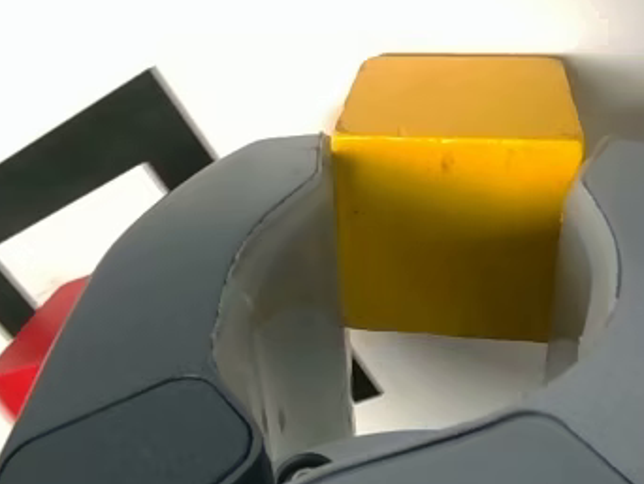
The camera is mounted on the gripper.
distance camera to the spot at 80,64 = 17 cm.
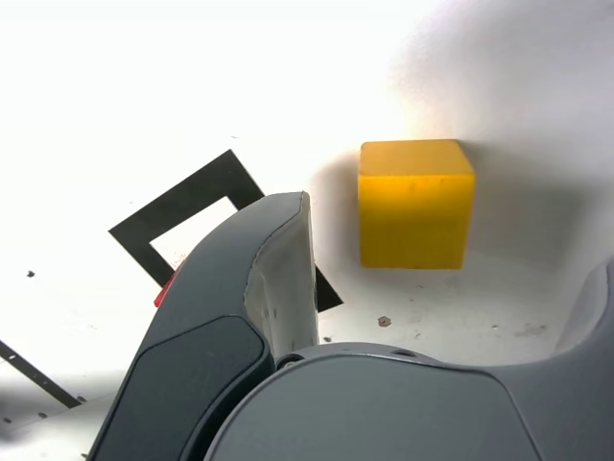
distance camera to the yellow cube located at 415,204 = 13 cm.
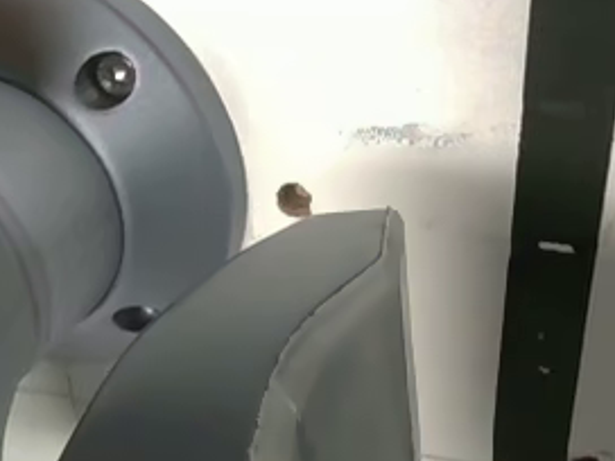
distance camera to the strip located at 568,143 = 19 cm.
